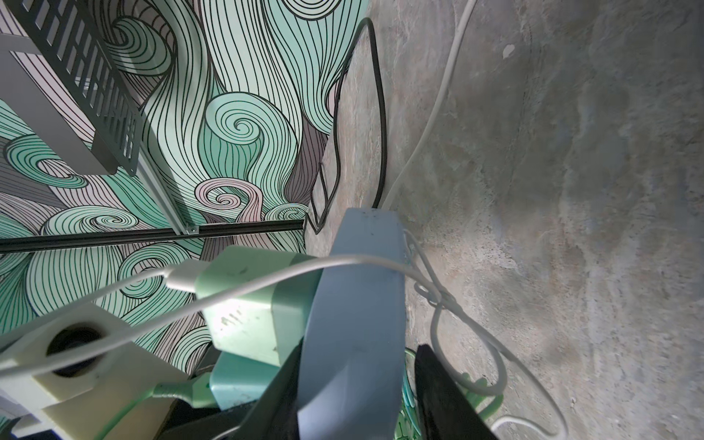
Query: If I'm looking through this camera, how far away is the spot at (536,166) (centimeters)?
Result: 15.5 centimeters.
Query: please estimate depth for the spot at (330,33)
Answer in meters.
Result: 0.423 meters.
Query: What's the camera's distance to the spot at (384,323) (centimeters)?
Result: 7.7 centimeters.
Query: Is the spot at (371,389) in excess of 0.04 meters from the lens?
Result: Yes.
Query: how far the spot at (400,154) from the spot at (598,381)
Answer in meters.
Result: 0.233 meters.
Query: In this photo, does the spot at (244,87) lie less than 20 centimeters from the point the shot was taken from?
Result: No.
